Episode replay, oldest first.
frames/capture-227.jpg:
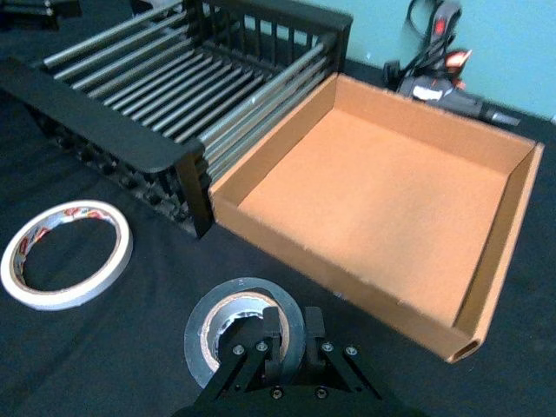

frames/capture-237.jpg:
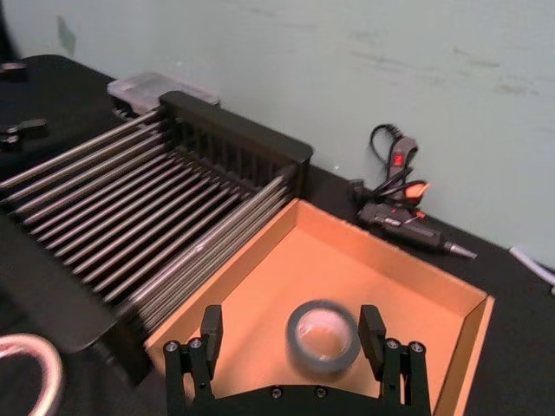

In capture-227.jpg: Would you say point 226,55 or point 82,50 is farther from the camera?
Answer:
Point 226,55.
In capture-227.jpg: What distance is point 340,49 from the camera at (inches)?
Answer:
Roughly 13.3 in.
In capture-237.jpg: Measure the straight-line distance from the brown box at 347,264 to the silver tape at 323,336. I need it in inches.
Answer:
Roughly 3.3 in.
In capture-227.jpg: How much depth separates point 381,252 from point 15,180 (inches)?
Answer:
Roughly 2.0 in.
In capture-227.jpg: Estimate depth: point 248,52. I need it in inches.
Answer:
Roughly 16.6 in.
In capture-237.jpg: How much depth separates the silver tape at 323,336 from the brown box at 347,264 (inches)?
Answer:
Roughly 2.2 in.
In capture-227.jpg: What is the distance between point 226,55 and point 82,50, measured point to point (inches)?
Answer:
Roughly 6.5 in.
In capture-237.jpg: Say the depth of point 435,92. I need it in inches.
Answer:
Roughly 12.9 in.
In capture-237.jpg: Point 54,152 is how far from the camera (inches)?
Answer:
Roughly 18.6 in.
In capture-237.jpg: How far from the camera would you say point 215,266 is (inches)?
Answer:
Roughly 11.6 in.
